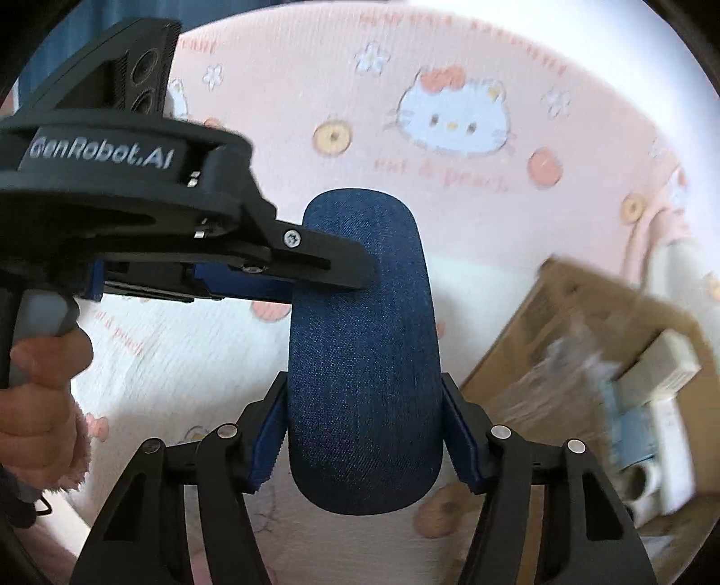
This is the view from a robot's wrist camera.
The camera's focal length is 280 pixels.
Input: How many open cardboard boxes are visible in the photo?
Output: There is one open cardboard box visible.
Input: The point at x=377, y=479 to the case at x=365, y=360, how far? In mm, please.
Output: about 45 mm
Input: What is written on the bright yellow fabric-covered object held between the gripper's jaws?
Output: The object is dark blue, not yellow, and no writing is visible on it.
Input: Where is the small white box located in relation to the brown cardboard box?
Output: The small white box is inside the brown cardboard box.
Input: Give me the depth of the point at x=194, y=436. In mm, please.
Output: about 277 mm
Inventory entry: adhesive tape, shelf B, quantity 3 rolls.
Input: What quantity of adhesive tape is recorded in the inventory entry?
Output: 3 rolls.
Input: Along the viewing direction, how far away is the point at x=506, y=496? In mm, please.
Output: about 47 mm
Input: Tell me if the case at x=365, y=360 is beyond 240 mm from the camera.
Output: no
